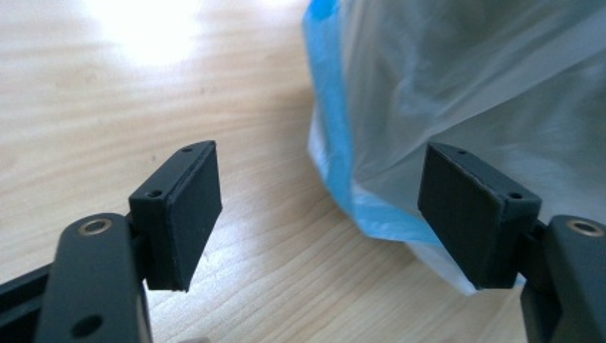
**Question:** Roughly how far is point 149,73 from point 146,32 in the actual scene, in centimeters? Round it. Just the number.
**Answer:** 6

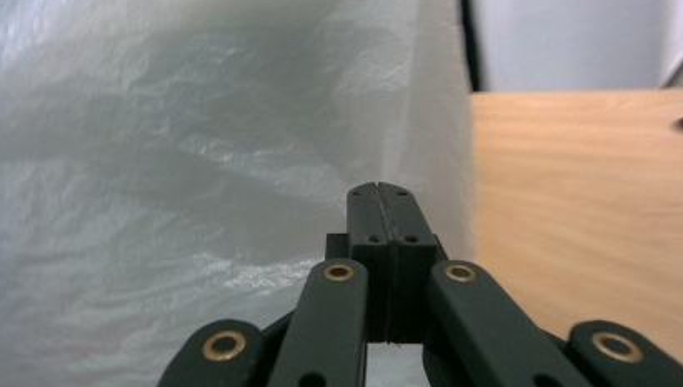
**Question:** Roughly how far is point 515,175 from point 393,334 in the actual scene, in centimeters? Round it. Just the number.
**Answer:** 30

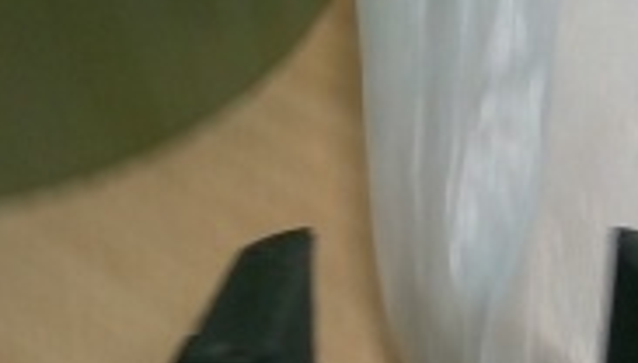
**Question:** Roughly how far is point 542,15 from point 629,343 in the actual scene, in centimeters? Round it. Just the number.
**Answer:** 10

